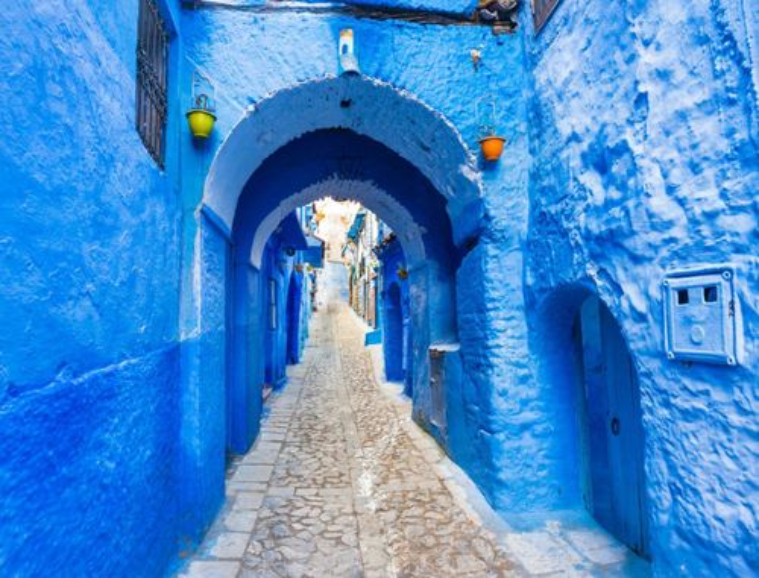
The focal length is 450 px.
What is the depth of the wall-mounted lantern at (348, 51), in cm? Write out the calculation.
Edge pixels: (343, 28), (350, 73)
Real size ≈ 37.3 cm
Size in the image = √((350 − 343)² + (73 − 28)²) = 46 px
Depth = focal length × real size / size in the image = 450 × 37.3 / 46 = 364.9 cm
